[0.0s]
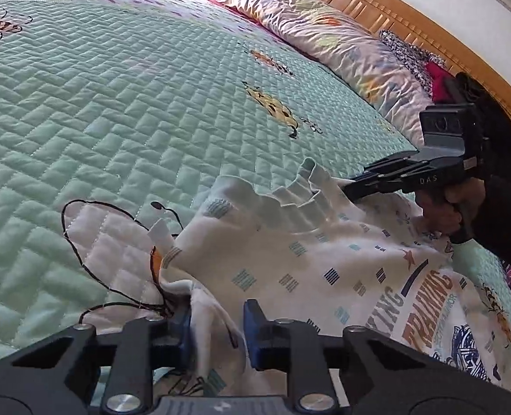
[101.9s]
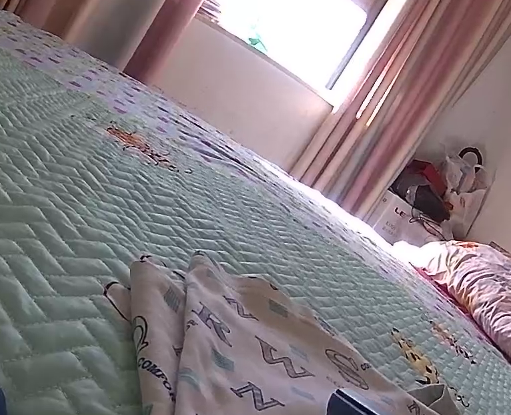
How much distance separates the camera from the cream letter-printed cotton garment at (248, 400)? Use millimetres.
192 mm.
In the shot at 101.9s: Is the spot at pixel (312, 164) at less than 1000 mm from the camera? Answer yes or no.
No.
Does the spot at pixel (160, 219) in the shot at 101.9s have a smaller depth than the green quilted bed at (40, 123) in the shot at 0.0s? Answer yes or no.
No.
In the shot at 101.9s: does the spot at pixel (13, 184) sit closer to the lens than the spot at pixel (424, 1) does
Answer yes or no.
Yes.
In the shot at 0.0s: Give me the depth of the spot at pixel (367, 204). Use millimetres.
339 mm.
